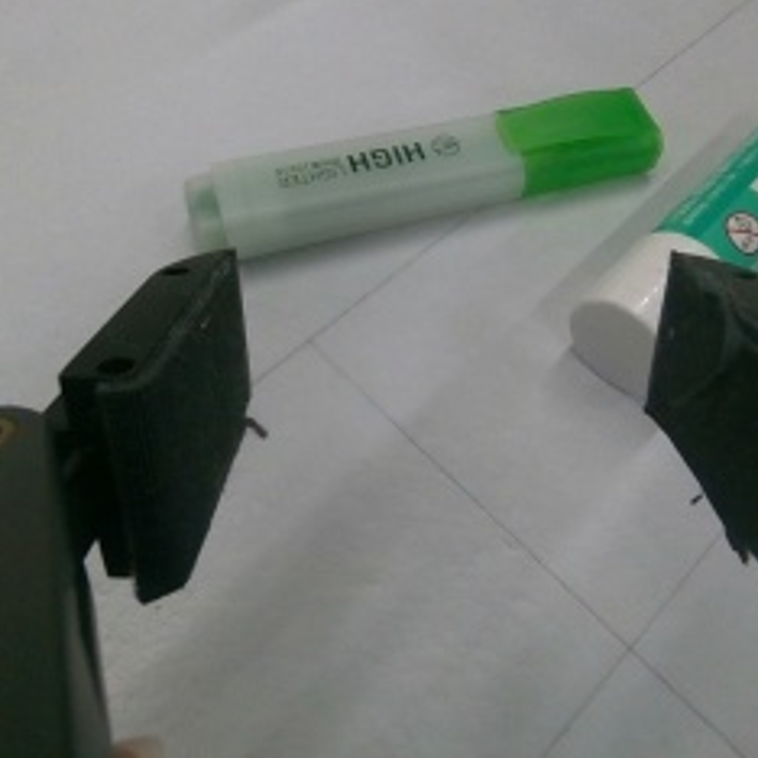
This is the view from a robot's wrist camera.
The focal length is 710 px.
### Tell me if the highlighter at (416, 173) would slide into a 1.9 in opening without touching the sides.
yes

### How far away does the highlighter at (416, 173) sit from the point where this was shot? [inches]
6.7

